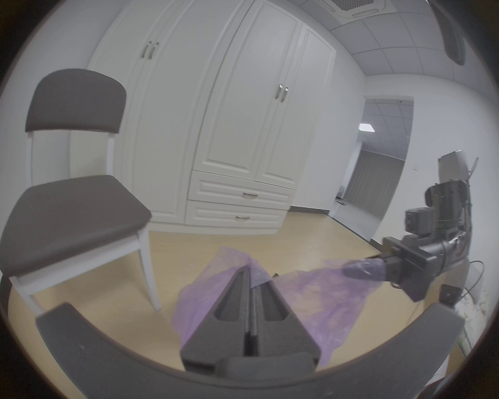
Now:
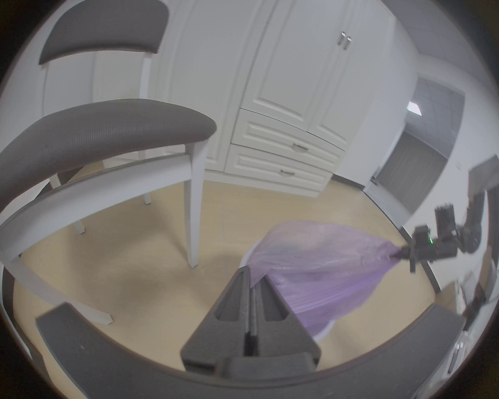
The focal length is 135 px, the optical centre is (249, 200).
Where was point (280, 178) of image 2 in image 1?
[236, 223]
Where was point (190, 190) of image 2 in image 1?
[141, 256]
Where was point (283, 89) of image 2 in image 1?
[227, 149]
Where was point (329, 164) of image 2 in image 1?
[281, 204]
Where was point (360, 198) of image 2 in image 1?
[327, 222]
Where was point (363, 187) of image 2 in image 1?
[328, 211]
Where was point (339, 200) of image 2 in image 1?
[301, 232]
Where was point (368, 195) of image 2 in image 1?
[334, 218]
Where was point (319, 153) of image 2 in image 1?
[269, 197]
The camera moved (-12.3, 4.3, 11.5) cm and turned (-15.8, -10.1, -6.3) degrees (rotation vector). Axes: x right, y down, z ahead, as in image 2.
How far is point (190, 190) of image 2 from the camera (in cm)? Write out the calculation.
Match in image 1: (141, 256)
Lens distortion: too large to triangulate
Depth: about 21.7 cm
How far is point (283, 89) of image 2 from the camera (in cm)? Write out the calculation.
Match in image 1: (227, 149)
Lens distortion: too large to triangulate
Depth: about 52.3 cm
